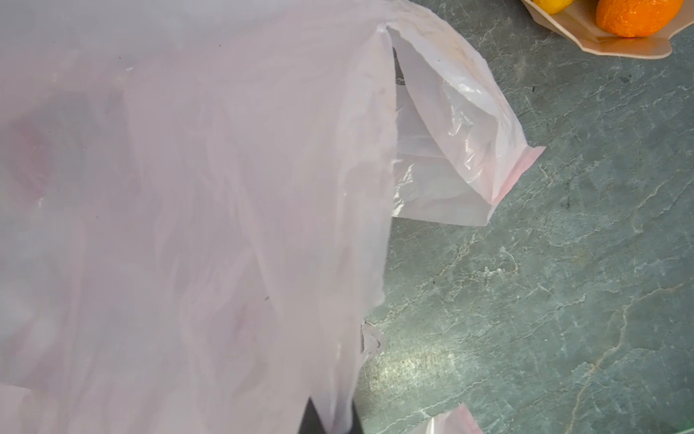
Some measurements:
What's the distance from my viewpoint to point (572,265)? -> Approx. 0.358 meters.
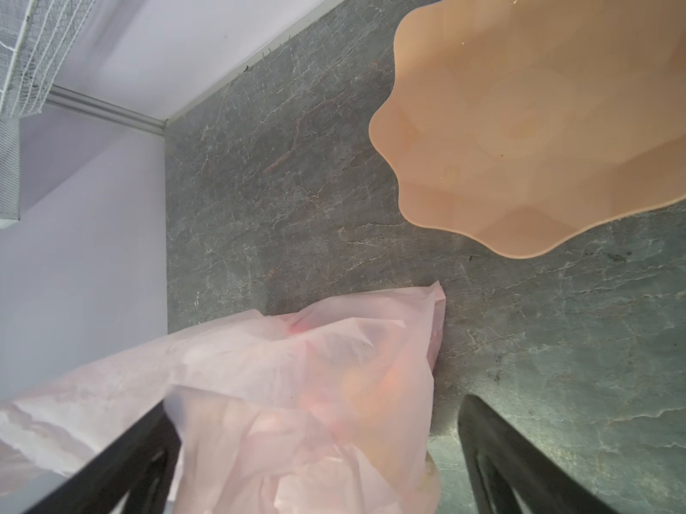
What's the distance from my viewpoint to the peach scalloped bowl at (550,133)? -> Approx. 0.274 meters.
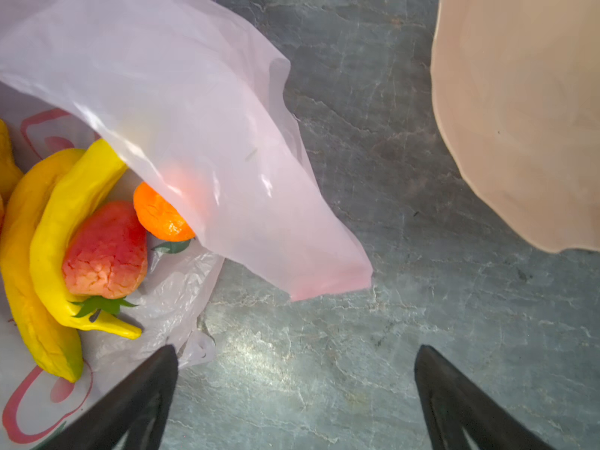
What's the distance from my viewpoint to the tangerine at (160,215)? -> Approx. 0.190 meters.
